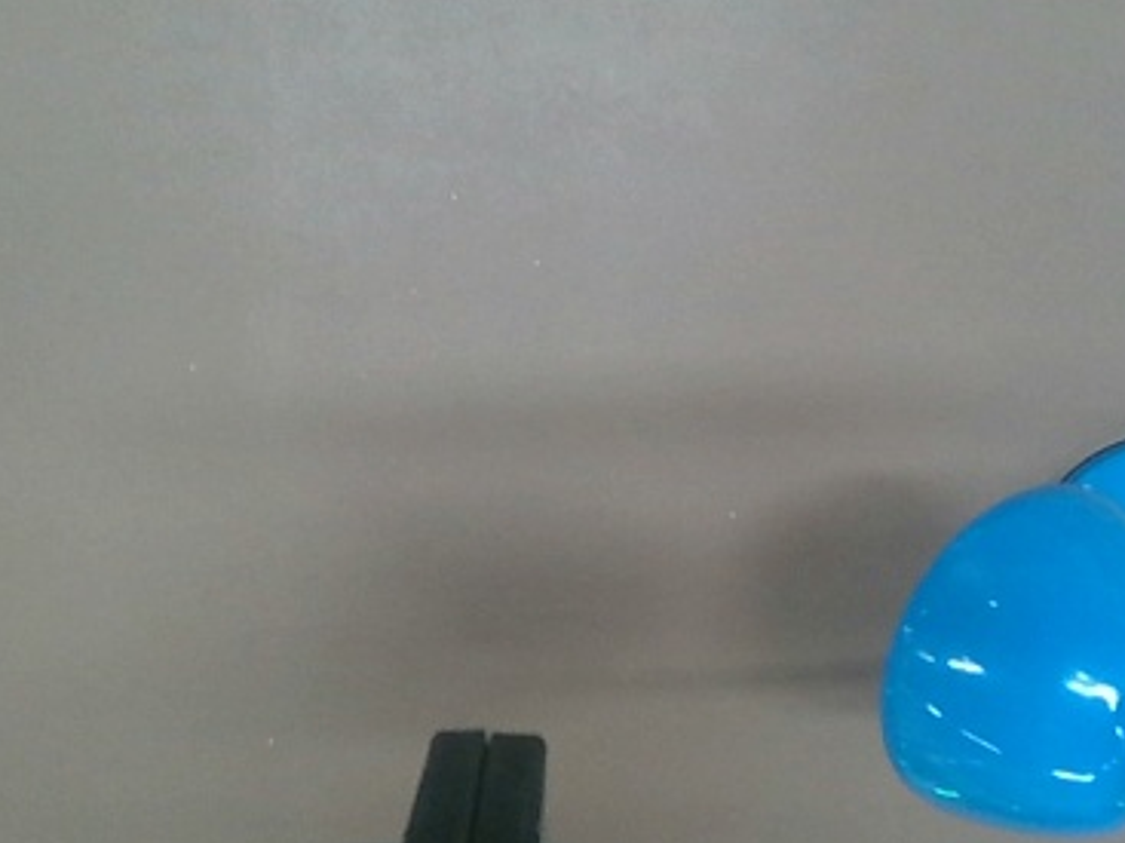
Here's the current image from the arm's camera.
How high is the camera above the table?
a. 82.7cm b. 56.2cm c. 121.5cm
b
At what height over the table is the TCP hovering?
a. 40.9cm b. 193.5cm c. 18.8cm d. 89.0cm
a
